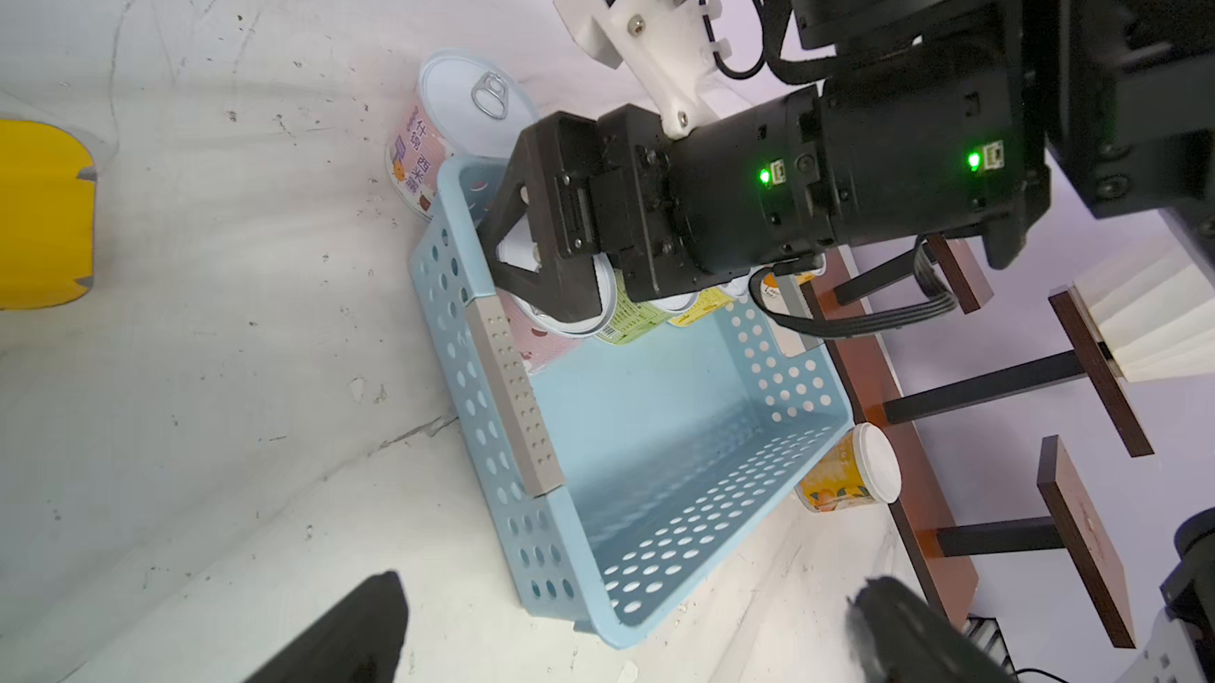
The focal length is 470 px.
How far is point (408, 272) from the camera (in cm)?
26.7
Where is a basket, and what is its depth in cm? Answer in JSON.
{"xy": [636, 454], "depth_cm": 32.9}
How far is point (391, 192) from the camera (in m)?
0.28
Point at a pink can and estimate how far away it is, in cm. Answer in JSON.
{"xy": [468, 113], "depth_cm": 25.8}
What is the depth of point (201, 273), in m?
0.20
